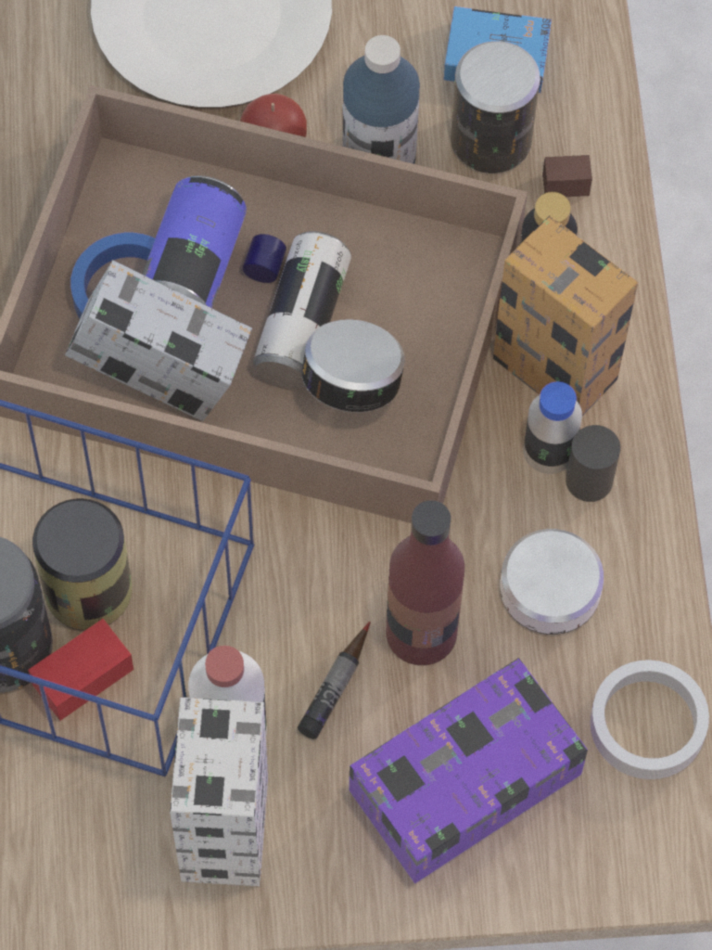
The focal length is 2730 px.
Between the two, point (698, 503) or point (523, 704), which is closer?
point (523, 704)

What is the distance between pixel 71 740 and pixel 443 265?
54.5 centimetres

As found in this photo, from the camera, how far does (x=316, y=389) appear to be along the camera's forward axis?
2.300 metres

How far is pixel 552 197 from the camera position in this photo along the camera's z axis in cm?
233.2

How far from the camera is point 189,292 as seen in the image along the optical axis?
2.317 meters

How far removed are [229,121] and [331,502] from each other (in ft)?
1.165

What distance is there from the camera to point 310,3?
2538mm

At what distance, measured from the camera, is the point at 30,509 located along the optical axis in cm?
232.8

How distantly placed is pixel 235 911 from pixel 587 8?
0.922 m

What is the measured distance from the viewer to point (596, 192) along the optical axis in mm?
2468

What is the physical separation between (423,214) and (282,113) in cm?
15.5

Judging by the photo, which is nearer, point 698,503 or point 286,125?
point 286,125

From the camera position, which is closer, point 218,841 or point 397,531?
point 218,841

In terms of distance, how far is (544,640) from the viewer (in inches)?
89.86

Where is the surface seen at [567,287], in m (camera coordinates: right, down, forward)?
(0.173, -0.153, 2.226)

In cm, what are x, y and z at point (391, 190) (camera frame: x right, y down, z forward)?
(3.2, -25.2, 242.6)

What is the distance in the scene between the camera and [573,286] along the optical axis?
222.7 cm
